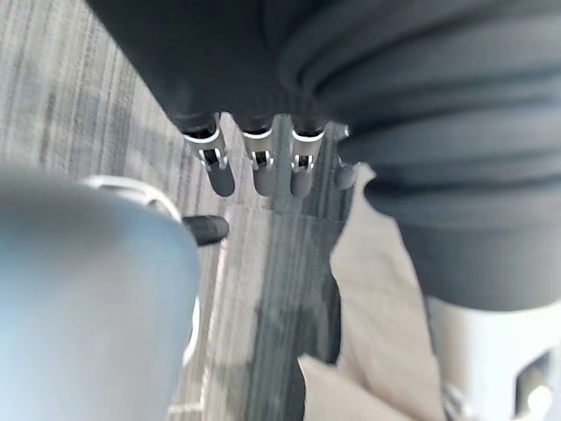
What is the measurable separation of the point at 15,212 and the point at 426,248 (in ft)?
0.659

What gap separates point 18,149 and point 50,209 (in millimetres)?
485

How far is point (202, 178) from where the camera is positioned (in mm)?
578

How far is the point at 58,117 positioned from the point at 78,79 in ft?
0.266

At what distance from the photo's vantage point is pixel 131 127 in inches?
20.90

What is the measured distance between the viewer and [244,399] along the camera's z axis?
64.7 centimetres

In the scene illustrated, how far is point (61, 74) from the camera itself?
0.492 m

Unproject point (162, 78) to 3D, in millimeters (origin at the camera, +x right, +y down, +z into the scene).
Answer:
(-37, -41, 78)

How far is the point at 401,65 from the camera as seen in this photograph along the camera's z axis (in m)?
0.049

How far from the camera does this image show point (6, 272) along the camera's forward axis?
12.6cm

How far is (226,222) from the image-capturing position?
597 mm

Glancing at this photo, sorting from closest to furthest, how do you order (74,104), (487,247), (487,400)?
(487,247), (487,400), (74,104)

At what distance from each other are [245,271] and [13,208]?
497 millimetres

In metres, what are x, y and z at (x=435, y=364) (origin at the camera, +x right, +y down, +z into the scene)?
(0.182, 0.180, 0.330)

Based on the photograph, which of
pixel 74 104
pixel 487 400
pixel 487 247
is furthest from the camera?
pixel 74 104

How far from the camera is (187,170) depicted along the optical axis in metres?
0.566

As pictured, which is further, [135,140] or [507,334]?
[135,140]

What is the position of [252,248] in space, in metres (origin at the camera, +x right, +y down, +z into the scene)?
(-0.085, 0.070, 0.623)

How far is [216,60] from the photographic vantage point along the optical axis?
0.069m

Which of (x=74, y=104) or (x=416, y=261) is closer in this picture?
(x=416, y=261)

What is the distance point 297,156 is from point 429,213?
10.5cm
